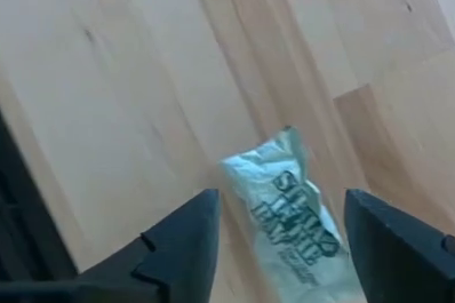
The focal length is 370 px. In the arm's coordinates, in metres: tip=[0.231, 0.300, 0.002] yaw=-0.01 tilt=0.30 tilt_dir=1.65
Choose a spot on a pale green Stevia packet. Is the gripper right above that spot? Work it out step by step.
Pale green Stevia packet: pixel (304, 257)
Where the gripper would land: (289, 203)
Gap right in the image ≈ 0.005 m
Gap up in the image ≈ -0.018 m
Image right, in the arm's axes = (cos(yaw), sin(yaw)) = (cos(-0.01), sin(-0.01)) = (1.000, -0.010)
Image up, in the arm's axes = (-sin(yaw), cos(yaw)) = (0.010, 1.000)
Move = gap right × image right + gap up × image up = 0.005 × (1.000, -0.010) + (-0.018) × (0.010, 1.000) = (0.005, -0.018) m
Goal = tip + move = (0.231, 0.300) + (0.005, -0.018) = (0.236, 0.282) m
Length of the move = √(0.005² + (-0.018)²) = 0.019 m
Lined up (within 0.02 m)? 0.019 < 0.02, so yes
